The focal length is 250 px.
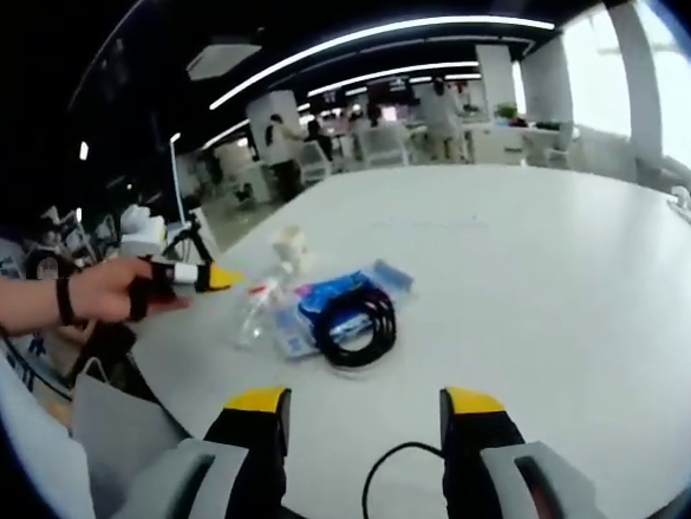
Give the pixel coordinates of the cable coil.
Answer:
(354, 319)

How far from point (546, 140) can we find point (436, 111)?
157.7 centimetres

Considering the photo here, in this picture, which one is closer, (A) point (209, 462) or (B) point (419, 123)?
(A) point (209, 462)

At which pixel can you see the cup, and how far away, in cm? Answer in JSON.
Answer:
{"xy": [289, 250], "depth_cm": 46.0}

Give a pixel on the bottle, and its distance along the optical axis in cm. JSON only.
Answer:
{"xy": [255, 309], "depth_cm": 36.8}

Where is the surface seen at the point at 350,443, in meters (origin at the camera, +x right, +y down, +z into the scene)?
(0.002, 0.185, 0.203)

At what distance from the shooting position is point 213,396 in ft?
0.934

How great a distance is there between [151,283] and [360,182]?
2.915ft

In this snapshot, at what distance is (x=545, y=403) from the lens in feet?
0.539

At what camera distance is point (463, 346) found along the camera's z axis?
0.266 metres

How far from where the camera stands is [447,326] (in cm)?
29.9

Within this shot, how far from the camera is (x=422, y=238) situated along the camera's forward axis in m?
0.505

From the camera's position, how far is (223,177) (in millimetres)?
4579

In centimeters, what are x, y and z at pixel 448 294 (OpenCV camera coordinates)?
(15.3, 5.2, 34.8)

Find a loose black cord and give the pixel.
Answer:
(373, 468)

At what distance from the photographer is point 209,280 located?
0.293m

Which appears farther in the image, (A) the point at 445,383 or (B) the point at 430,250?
(B) the point at 430,250

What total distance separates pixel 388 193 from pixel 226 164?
4865 mm

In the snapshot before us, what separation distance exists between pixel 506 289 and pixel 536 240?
0.586 feet

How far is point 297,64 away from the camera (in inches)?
143.23

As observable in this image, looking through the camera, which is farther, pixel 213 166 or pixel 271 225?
pixel 213 166
